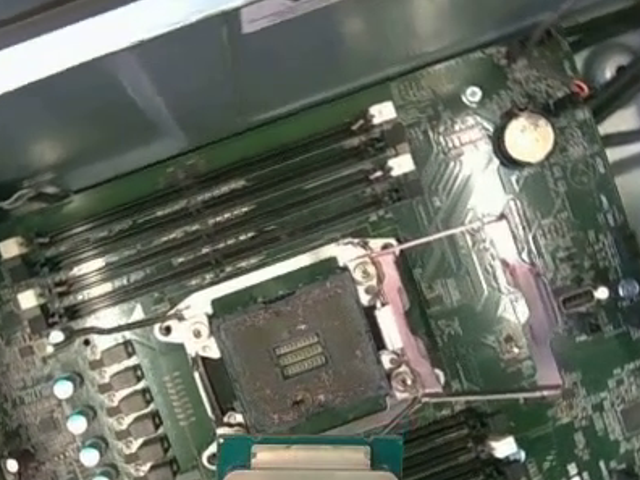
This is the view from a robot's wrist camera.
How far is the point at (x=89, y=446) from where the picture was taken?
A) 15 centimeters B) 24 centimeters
B) 24 centimeters
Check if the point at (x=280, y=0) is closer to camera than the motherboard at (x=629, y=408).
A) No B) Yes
B) Yes
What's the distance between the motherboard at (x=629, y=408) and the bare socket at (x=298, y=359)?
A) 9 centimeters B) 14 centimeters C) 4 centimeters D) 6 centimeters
B) 14 centimeters
